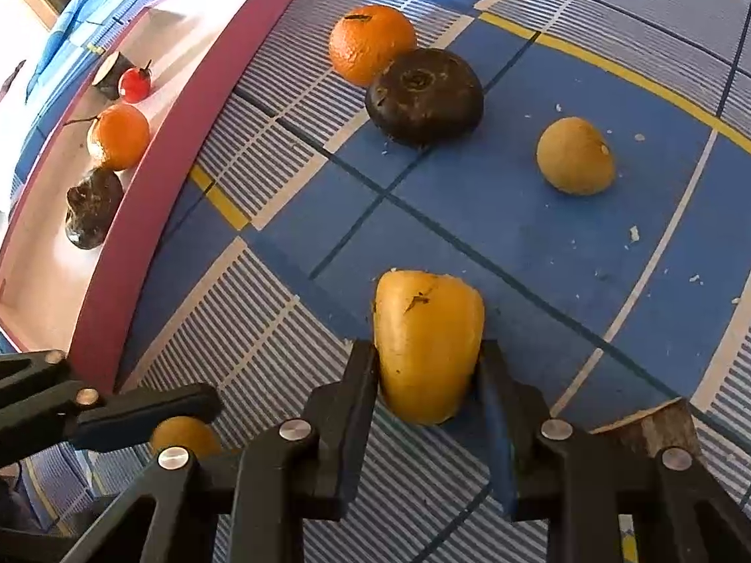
### How wide is the yellow fruit from the gripper's point of view? Round it.
1 in

### quick check: the pink tray or the yellow fruit closer to cam?
the yellow fruit

### From this vantage point, how far off is the blue checked cloth? Round it.
5 in

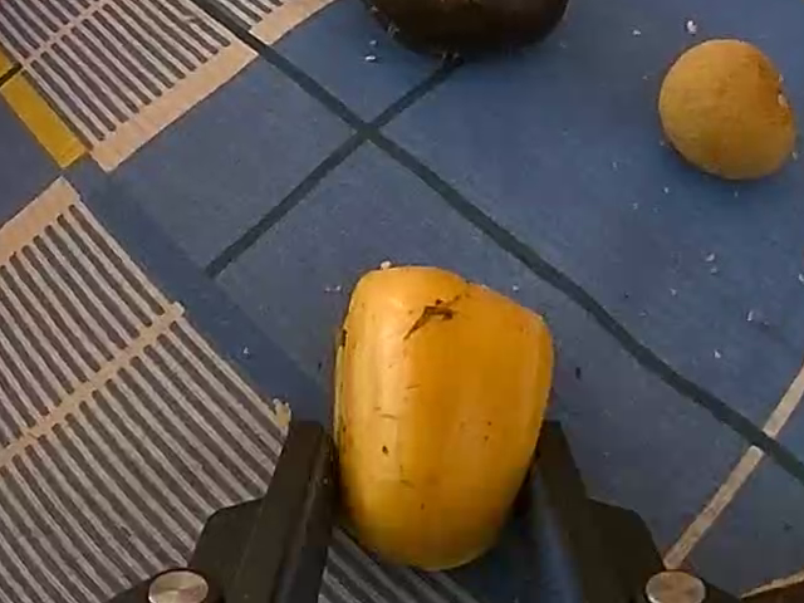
### quick check: the longan or the yellow pepper-like fruit closer to cam?
the yellow pepper-like fruit

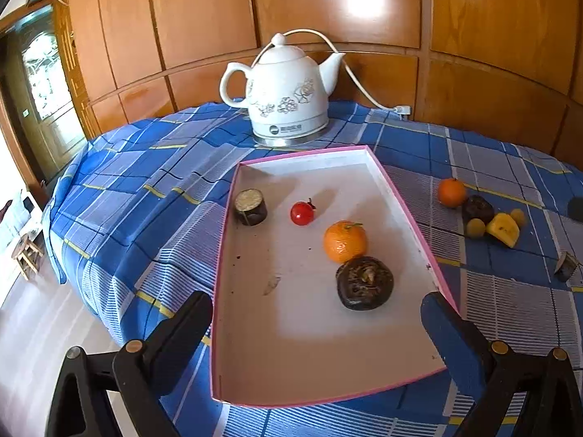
### quick check: the white floral kettle or the dark round fruit closer to cam?
the dark round fruit

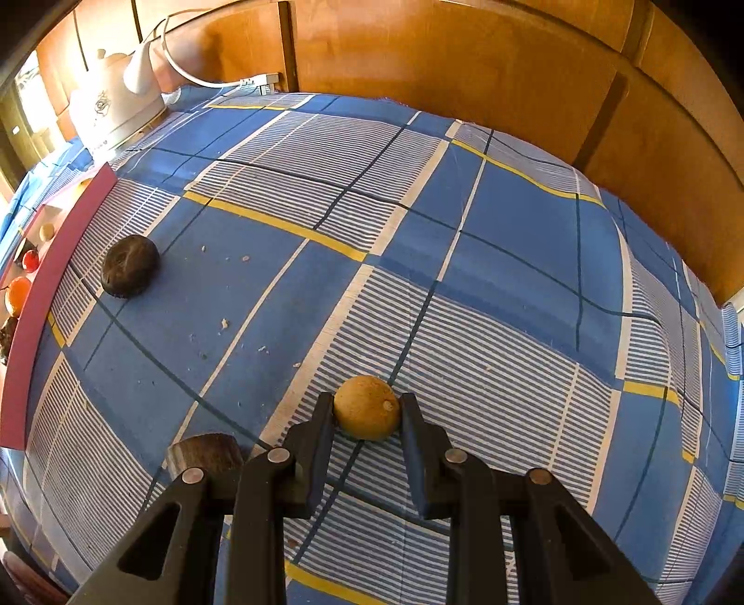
### quick check: the small tan fruit or the cloth closer to cam?
the small tan fruit

